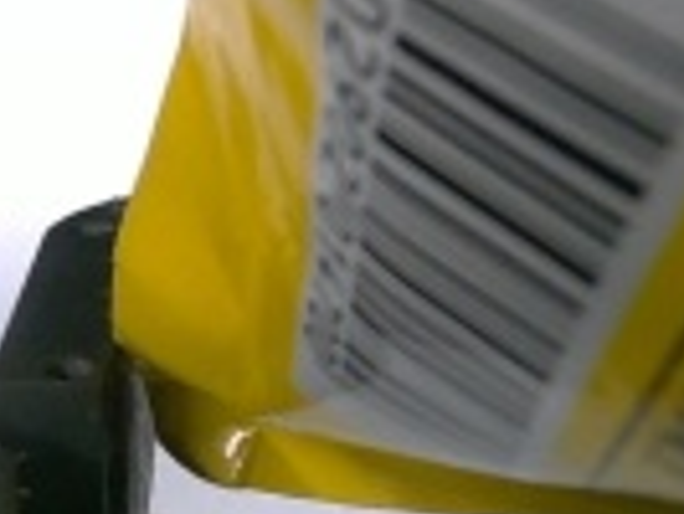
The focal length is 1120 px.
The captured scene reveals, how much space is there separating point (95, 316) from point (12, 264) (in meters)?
0.198

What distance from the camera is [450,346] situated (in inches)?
2.56

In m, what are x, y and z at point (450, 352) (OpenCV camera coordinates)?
(0.006, 0.005, 0.065)

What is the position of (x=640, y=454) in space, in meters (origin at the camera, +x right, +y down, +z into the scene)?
(0.017, 0.011, 0.065)

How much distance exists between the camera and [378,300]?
0.216ft

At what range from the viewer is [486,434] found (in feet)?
0.228

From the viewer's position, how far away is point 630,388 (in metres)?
0.060

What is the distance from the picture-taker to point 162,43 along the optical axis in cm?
32.8

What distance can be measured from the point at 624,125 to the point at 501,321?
0.015 metres

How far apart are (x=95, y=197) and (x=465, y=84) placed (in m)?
0.247

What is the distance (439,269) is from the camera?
6.1cm

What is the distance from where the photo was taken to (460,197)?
2.25 inches

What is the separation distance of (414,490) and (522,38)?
0.143 ft

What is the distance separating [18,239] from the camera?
0.283 metres

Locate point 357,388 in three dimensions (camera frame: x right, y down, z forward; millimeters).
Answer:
(1, 8, 72)

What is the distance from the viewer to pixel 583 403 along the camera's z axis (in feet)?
0.204

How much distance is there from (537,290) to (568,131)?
1.0cm
